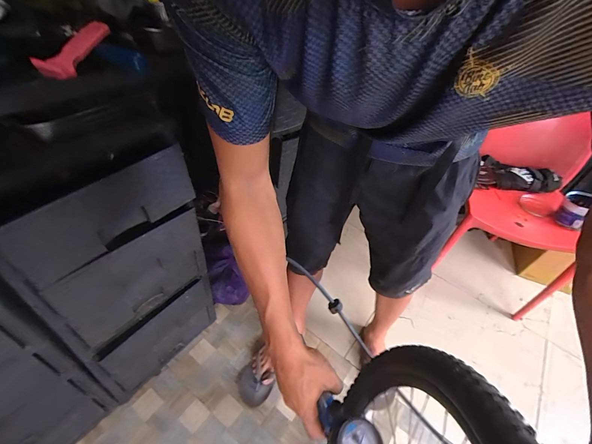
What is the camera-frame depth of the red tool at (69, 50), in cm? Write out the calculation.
Edge pixels: (38, 71), (109, 29)
Actual span parallel to the image plane ≈ 11.9 cm
Span in pixels = √((109 − 38)² + (71 − 29)²) = 82 px
Focal length ≈ 290 px
Distance from the camera = focal length × actual span ÷ span in pixels = 290 × 11.9 ÷ 82 = 42.1 cm
